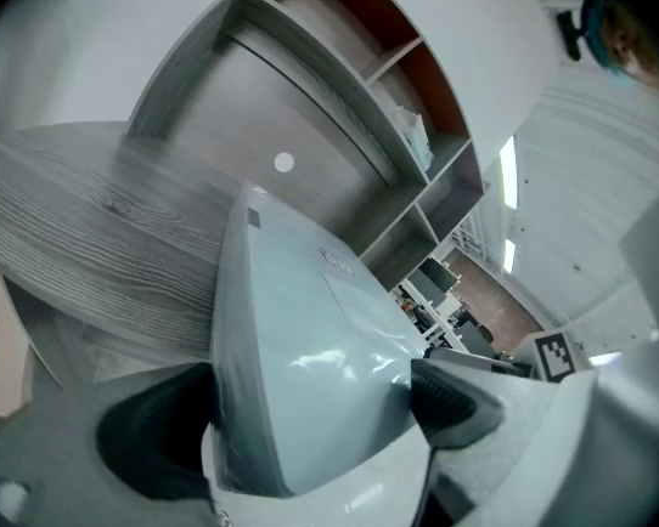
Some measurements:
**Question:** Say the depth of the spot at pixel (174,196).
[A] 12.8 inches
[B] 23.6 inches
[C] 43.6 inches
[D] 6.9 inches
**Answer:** [D] 6.9 inches

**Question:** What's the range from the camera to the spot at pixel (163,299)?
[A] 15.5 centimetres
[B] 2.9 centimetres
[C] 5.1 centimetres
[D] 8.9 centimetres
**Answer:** [D] 8.9 centimetres

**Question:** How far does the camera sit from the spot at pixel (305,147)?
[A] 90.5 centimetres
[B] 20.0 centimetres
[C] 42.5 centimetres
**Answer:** [C] 42.5 centimetres

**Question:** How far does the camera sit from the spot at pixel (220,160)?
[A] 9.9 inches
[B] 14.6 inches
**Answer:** [B] 14.6 inches

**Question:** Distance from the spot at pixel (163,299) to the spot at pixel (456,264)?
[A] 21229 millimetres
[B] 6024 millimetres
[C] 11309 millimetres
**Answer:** [B] 6024 millimetres

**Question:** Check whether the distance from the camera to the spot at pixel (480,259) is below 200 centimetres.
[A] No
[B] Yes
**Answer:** [A] No

